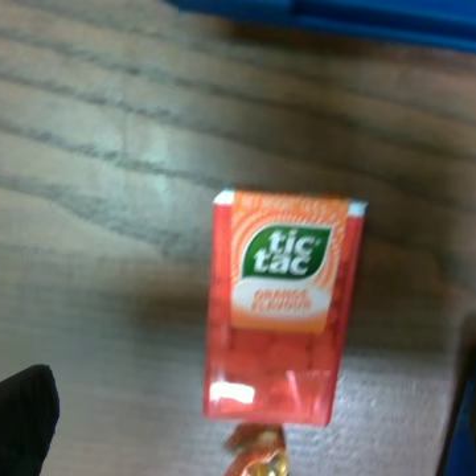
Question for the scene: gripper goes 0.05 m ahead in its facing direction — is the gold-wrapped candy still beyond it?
No
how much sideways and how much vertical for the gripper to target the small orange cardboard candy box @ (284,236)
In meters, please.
0.006 m to the right and 0.028 m up
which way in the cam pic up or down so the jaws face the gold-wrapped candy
Down
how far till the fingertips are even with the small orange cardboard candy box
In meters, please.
Around 0.027 m
